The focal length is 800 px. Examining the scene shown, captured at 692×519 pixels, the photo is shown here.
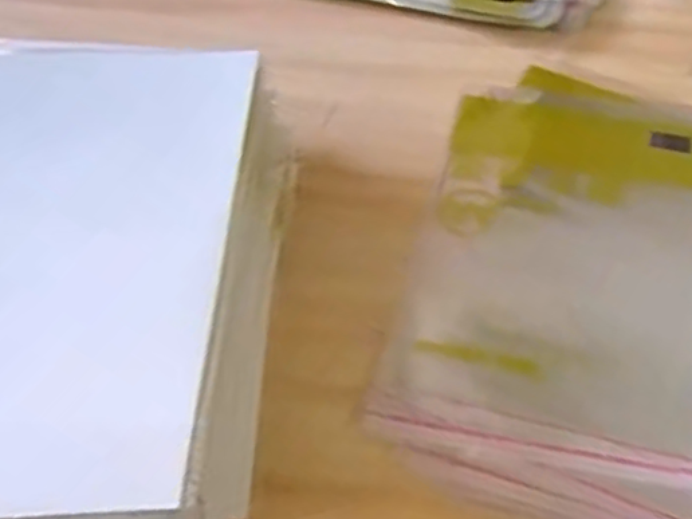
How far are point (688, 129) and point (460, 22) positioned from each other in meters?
0.231

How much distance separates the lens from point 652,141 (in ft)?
2.083

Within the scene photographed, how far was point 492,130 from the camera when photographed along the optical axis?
25.98 inches

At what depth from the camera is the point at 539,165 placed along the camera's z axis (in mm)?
637

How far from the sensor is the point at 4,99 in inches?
20.05

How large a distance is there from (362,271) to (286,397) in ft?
0.336

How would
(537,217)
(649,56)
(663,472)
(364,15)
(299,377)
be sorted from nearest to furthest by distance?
(663,472) → (299,377) → (537,217) → (649,56) → (364,15)

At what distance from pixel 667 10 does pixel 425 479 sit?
49.8 centimetres

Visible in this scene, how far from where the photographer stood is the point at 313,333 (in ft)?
1.838

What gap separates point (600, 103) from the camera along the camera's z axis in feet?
2.173

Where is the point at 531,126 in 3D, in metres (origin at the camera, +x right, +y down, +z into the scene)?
(0.158, -0.113, 0.662)

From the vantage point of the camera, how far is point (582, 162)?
24.84 inches

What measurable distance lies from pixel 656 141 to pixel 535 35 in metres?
0.155

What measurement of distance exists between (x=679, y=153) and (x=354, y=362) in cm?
31.9

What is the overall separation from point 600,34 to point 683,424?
1.226 feet

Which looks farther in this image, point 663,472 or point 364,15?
point 364,15

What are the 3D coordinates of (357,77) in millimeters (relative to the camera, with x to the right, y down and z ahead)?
(12, -163, 718)

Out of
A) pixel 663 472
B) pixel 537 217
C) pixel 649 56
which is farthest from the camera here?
pixel 649 56

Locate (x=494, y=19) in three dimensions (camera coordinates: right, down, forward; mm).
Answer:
(136, -221, 715)

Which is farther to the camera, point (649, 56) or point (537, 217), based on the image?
point (649, 56)

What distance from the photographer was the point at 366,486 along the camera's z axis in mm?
520

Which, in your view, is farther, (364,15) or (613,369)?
(364,15)

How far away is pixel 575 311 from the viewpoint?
559 millimetres
